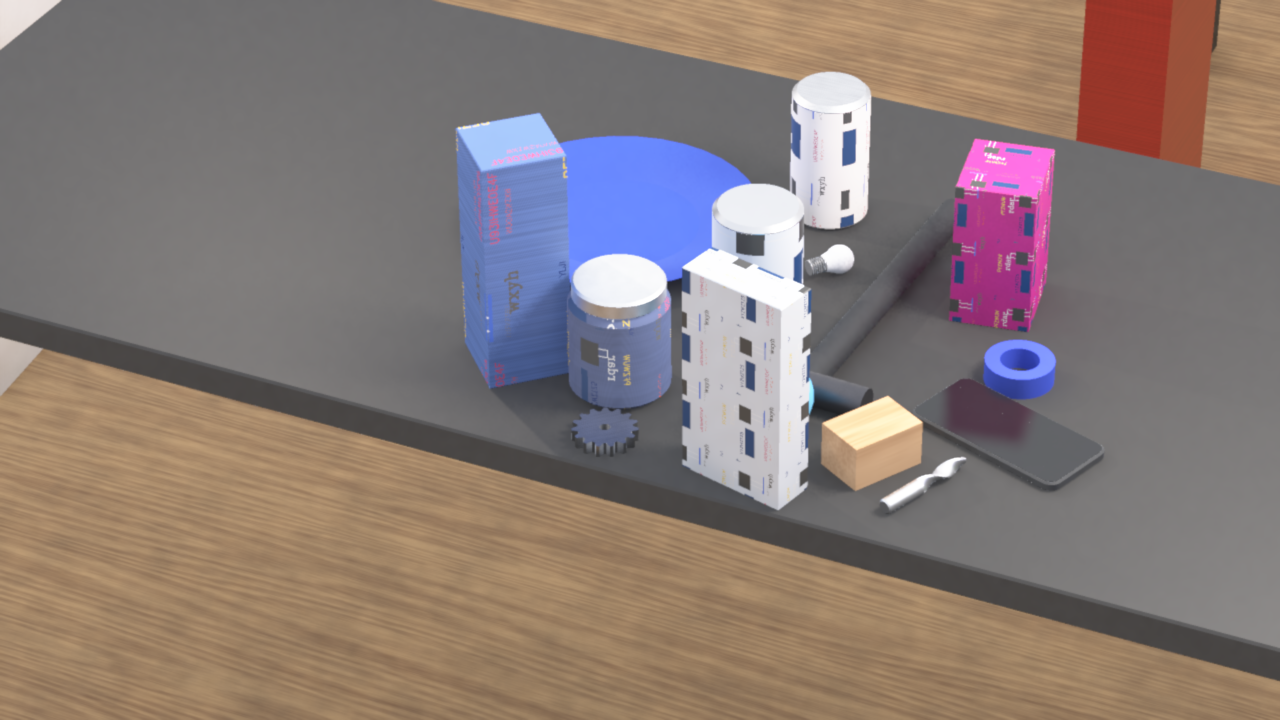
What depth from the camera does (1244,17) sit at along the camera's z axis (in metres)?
4.726

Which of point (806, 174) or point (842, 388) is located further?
point (806, 174)

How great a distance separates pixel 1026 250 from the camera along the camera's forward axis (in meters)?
2.847

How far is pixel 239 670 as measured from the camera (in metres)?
3.613

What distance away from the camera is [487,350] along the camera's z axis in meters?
2.811

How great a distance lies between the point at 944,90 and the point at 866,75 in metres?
0.106

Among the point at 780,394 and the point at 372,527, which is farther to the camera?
the point at 372,527

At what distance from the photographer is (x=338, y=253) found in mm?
2998

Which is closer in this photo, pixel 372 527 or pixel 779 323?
pixel 779 323

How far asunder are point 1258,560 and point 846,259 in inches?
19.11

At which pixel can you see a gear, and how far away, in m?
[605, 432], 2.762 m

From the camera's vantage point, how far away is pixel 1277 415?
9.154 ft

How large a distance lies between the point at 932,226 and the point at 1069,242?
0.397 ft

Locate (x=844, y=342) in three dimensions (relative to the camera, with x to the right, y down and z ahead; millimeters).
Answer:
(164, -14, 2840)

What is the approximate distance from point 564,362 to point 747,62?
72.89 inches

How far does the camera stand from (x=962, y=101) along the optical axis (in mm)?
4550

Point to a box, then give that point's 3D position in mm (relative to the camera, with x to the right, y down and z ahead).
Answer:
(745,377), at (79, 13, 2648)

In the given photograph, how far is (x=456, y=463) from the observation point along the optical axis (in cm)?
390.6

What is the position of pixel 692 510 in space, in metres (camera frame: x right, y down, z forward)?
(0.040, 0.115, 2.721)
